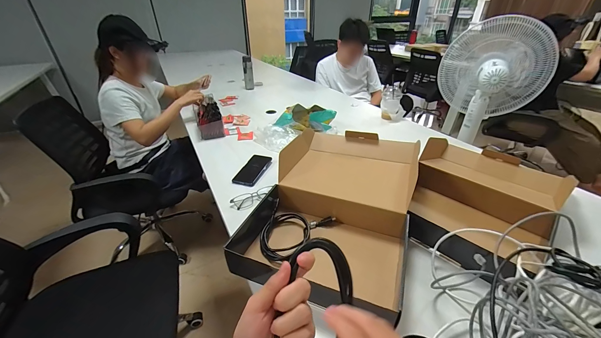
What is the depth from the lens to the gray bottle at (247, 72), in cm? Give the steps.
Edges: (246, 55), (249, 90)
Actual size across the line of sight ≈ 23.5 cm
Apparent size = √((249 - 246)² + (90 - 55)²) = 35 px
Focal length ≈ 250 px
Depth = focal length × actual size / apparent size = 250 × 23.5 / 35 = 167.9 cm
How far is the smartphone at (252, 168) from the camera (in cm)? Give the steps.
Edges: (265, 156), (240, 185)
Actual size across the line of sight ≈ 13.2 cm
Apparent size = √((265 - 240)² + (185 - 156)²) = 38 px
Depth = focal length × actual size / apparent size = 250 × 13.2 / 38 = 86.8 cm
